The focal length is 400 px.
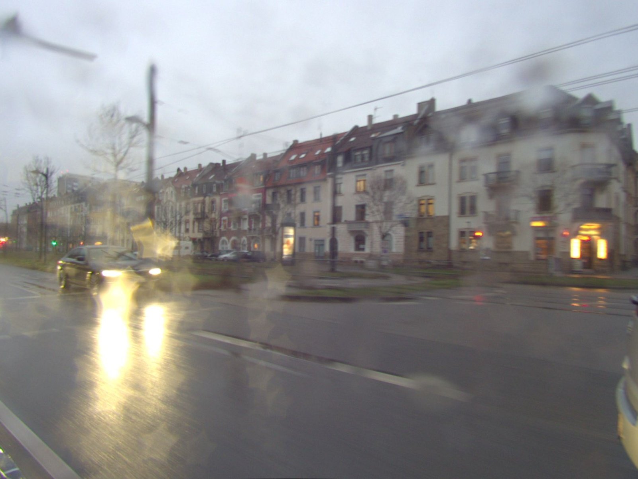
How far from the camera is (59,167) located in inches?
1102

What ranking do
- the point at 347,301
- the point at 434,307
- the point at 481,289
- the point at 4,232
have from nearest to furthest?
the point at 434,307
the point at 347,301
the point at 481,289
the point at 4,232

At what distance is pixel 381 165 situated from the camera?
4602cm

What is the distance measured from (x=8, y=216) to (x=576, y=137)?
5146 centimetres

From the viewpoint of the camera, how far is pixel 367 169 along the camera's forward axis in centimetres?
4754

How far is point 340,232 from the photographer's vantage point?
49984 mm

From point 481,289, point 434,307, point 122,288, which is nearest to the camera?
point 434,307

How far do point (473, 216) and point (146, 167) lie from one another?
3236 centimetres

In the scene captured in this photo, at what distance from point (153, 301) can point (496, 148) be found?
117ft

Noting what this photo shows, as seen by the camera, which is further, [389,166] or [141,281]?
[389,166]

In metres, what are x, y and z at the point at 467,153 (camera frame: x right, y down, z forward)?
(14.48, -8.17, 40.06)

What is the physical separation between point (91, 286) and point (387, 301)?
8.43 m

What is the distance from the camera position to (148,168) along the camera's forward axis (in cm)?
1549

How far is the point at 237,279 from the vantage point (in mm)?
14815

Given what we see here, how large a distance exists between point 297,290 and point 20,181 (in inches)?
1061

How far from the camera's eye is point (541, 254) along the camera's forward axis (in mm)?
35752

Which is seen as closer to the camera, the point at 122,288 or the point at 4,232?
the point at 122,288

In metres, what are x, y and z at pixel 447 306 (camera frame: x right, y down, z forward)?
(2.93, 1.49, 9.30)

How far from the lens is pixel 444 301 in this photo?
1014 centimetres

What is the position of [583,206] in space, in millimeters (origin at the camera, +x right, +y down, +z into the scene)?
(21322, -2620, 33564)

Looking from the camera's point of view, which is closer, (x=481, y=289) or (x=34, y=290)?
(x=34, y=290)

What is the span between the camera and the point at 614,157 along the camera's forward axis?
121 feet

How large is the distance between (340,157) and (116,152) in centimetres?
3451
